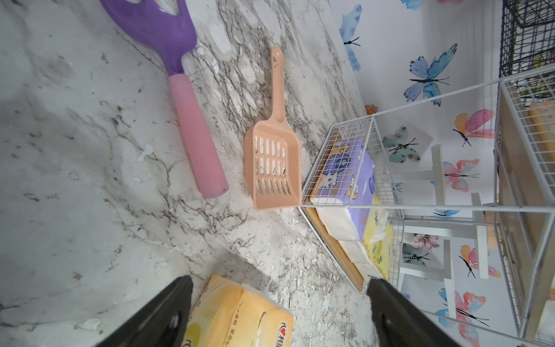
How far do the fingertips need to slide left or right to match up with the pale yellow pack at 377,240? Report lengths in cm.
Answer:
17.5 to the right
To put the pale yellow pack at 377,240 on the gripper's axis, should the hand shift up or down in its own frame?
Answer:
down
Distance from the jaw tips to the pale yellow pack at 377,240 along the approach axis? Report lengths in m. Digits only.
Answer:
0.203
